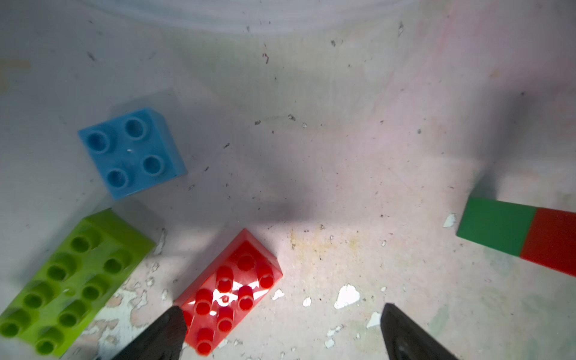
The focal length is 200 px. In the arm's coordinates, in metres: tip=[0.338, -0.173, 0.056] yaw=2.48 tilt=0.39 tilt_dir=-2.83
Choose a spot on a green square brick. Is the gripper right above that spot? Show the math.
Green square brick: pixel (495, 224)
Where the gripper would land: (273, 281)
Gap right in the picture: about 0.158 m
Gap up in the picture: about 0.022 m
Picture right, in the arm's axes = (cos(yaw), sin(yaw)) = (cos(2.48), sin(2.48)) = (-0.789, 0.614)
Picture up, in the arm's axes = (-sin(yaw), cos(yaw)) = (-0.614, -0.789)
Move = gap right * picture right + gap up * picture up = 0.158 * (-0.789, 0.614) + 0.022 * (-0.614, -0.789) = (-0.138, 0.080) m
Goal = tip + move = (0.338, -0.173) + (-0.138, 0.080) = (0.200, -0.093) m
Distance to move = sqrt((-0.138)^2 + 0.080^2) = 0.160 m
Lined up (within 0.02 m)? 0.160 >= 0.02, so no
